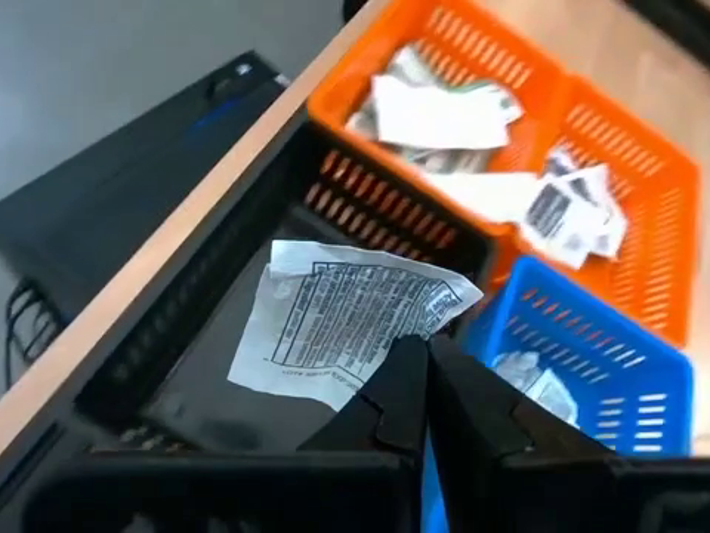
range delta the spot at pixel x=567, y=308 minus the spot at pixel x=170, y=262: 60 millimetres.
spatial distance the spot at pixel x=389, y=30 to the spot at pixel x=422, y=242: 133 millimetres.
the spot at pixel x=460, y=125 depth (from camera): 296 millimetres.
the spot at pixel x=188, y=80 camera depth: 1274 millimetres.
viewer distance to the spot at pixel x=422, y=242: 242 millimetres.
nearer item, the spot at pixel x=389, y=30 vs the spot at pixel x=147, y=77: The spot at pixel x=389, y=30.
range the spot at pixel x=567, y=308 to the spot at pixel x=170, y=262: 183 millimetres.
